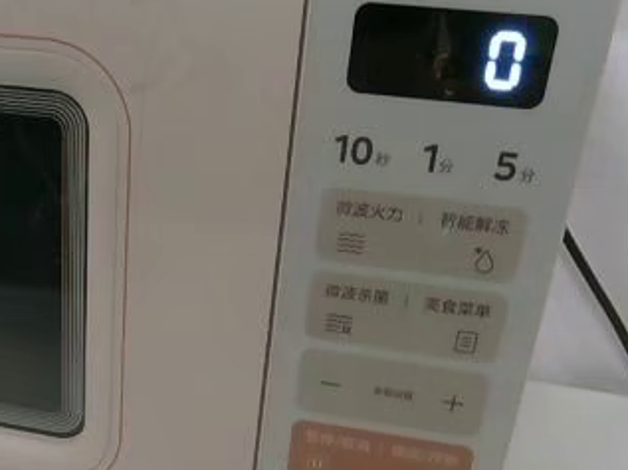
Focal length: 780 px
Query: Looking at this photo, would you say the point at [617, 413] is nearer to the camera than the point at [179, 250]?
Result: Nope.
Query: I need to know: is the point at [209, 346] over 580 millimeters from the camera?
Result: Nope.
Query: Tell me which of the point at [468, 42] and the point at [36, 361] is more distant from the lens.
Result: The point at [36, 361].
